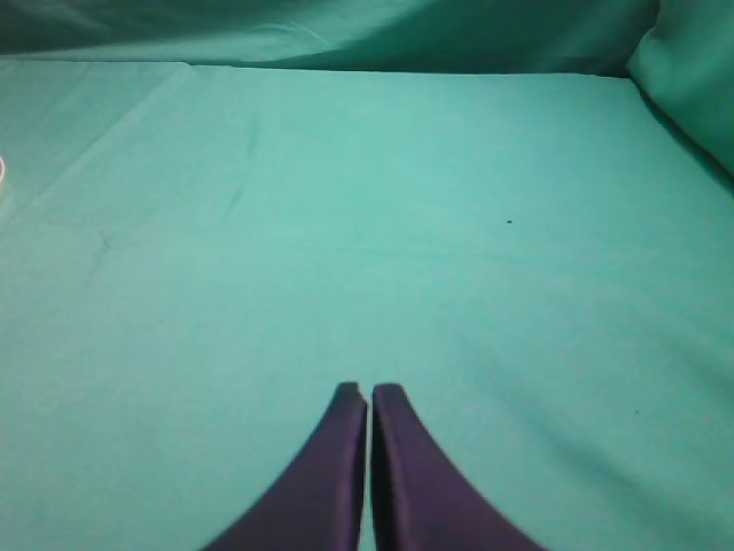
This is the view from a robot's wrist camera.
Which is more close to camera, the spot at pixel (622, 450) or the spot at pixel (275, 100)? The spot at pixel (622, 450).
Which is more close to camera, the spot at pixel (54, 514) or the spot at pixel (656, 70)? The spot at pixel (54, 514).
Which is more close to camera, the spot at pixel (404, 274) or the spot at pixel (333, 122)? The spot at pixel (404, 274).
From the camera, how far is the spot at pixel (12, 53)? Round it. 75 cm.
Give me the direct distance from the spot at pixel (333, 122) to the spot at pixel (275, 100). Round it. 9 cm.
